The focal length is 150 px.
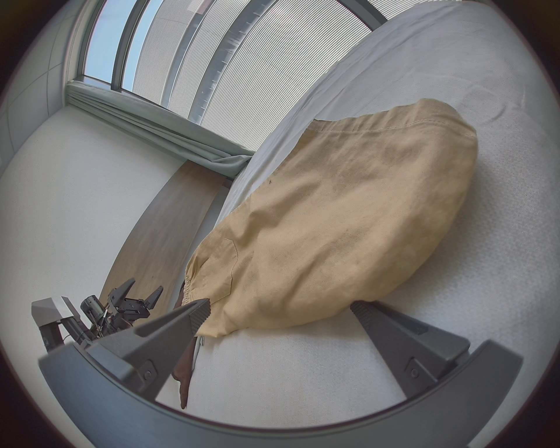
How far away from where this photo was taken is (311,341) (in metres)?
0.09

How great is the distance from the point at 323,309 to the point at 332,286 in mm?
17

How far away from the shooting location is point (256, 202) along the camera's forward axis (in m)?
0.24

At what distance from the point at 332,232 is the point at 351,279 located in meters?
0.04

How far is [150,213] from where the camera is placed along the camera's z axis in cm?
80.4

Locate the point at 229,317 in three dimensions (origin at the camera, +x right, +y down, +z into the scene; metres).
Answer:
(-0.065, 0.119, 0.170)

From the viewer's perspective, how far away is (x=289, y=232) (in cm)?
14.6

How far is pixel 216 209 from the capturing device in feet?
3.67

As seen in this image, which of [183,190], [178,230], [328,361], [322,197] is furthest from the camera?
[183,190]

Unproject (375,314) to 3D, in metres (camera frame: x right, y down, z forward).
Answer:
(0.046, 0.043, 0.058)

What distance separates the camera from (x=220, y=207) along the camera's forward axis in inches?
45.00

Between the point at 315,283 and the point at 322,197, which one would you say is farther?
the point at 322,197

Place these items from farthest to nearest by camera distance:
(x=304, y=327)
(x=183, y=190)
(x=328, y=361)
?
(x=183, y=190), (x=304, y=327), (x=328, y=361)

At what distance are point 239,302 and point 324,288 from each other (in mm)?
121

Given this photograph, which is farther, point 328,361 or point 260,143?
point 260,143

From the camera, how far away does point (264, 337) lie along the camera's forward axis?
0.13m

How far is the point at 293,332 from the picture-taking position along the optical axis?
4.05 inches

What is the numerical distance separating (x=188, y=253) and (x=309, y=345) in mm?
982

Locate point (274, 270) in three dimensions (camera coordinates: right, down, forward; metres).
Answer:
(-0.005, 0.038, 0.122)

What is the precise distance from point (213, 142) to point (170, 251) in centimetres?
84.2

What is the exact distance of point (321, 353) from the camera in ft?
0.25

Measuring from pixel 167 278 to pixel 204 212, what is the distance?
0.52 meters

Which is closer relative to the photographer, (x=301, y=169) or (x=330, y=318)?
(x=330, y=318)
